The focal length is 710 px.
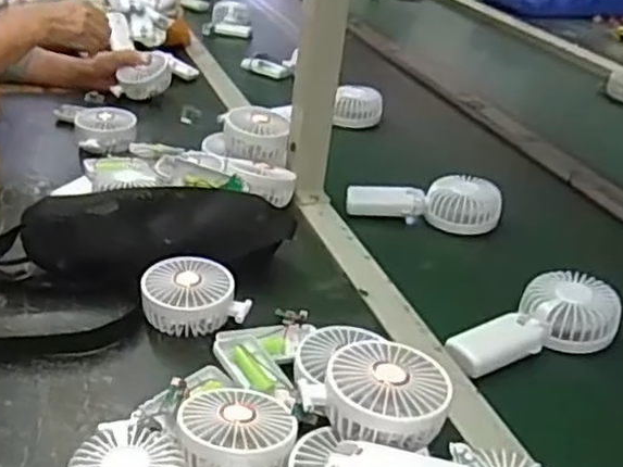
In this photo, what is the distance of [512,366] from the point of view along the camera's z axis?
0.72 meters

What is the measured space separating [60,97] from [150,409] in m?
0.88

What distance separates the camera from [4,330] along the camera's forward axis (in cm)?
64.7

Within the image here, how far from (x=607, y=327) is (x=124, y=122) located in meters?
0.69

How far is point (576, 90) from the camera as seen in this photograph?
162.8 cm

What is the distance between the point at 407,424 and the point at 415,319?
253mm

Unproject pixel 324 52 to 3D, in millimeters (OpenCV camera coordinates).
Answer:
(10, -212, 885)

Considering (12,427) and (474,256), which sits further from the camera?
(474,256)

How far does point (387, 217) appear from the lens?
978mm

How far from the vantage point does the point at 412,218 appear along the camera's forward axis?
0.98 meters

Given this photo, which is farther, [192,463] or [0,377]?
[0,377]

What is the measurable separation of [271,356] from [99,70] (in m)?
0.85

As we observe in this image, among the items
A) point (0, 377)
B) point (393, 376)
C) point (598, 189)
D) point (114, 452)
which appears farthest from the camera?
point (598, 189)

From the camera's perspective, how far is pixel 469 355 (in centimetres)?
69.2

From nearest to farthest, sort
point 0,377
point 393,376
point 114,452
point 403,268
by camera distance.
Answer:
point 114,452 < point 393,376 < point 0,377 < point 403,268

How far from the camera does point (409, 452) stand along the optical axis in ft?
1.55

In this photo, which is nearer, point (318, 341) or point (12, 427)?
point (12, 427)

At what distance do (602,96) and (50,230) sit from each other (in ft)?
4.11

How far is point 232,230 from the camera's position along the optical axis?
757 mm

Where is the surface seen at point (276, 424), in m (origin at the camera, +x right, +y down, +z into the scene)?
(-0.026, 0.140, 0.511)

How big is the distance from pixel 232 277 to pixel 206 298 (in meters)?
0.04

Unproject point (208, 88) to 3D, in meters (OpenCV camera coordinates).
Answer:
(-0.208, -0.282, 1.413)

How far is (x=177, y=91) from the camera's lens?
1.35 meters
